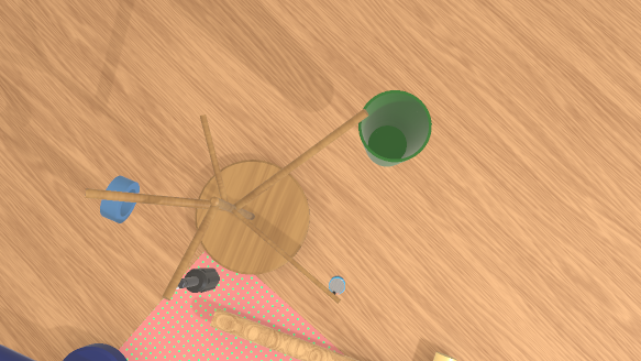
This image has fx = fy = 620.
Under 80 centimetres from the camera, the screwdriver near (x=200, y=280)? Yes.
Under 100 centimetres from the camera, the cup near (x=395, y=128)? Yes.
Under 60 centimetres from the camera, the spot at (x=87, y=293)? No.
Under 60 centimetres from the camera, the spot at (x=220, y=237)? No.
Under 30 centimetres from the camera, the spot at (x=408, y=113)? No.
Under 50 centimetres from the camera, the spot at (x=223, y=251)? No.
Quick one: depth of the spot at (x=128, y=283) in cm? Leave out the unit. 79.9
